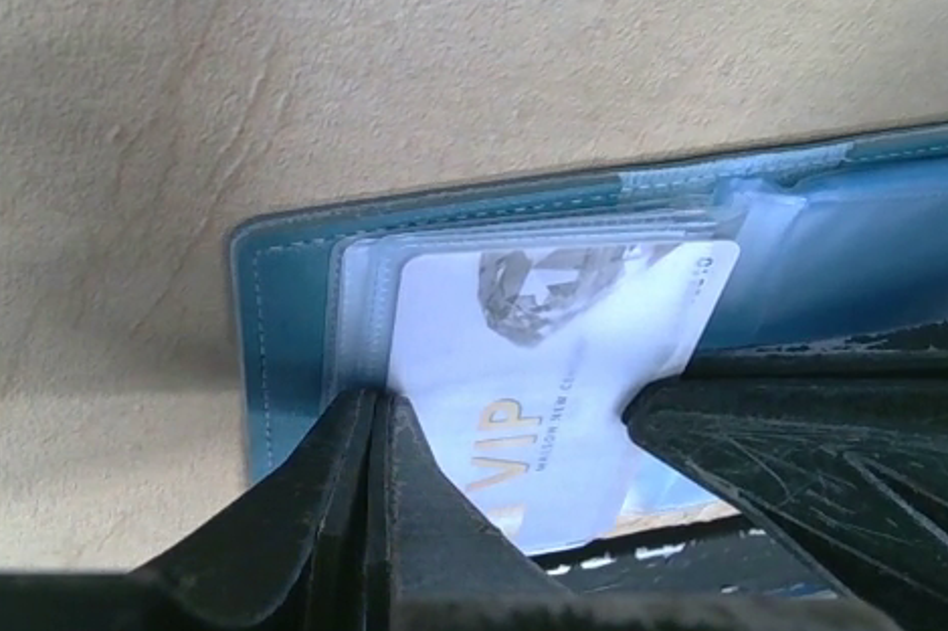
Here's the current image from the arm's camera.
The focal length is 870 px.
The left/right displacement of the white credit card relative to the tool tip is 0.028 m to the right.
Ignoring sideways offset, the white credit card is ahead of the fingertips along the tool axis by 0.007 m.
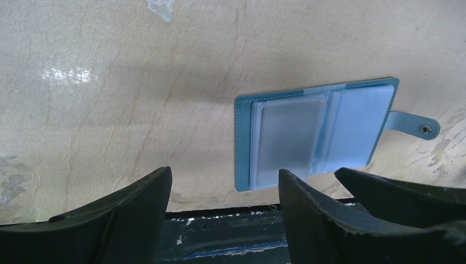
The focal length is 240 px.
The left/right displacement of the steel-blue card holder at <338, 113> relative to the tool tip is 0.100 m to the right.
Ignoring sideways offset, the steel-blue card holder is ahead of the fingertips along the tool axis by 0.074 m.
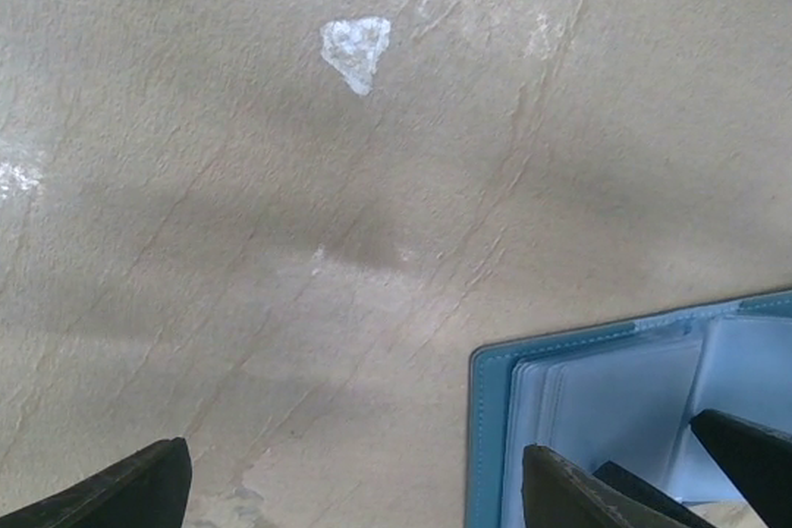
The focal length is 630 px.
The left/right displacement of the card holder at <594, 390> relative to the tool tip is 0.079 m to the right.
Ignoring sideways offset, the card holder at <594, 390> is ahead of the fingertips along the tool axis by 0.052 m.
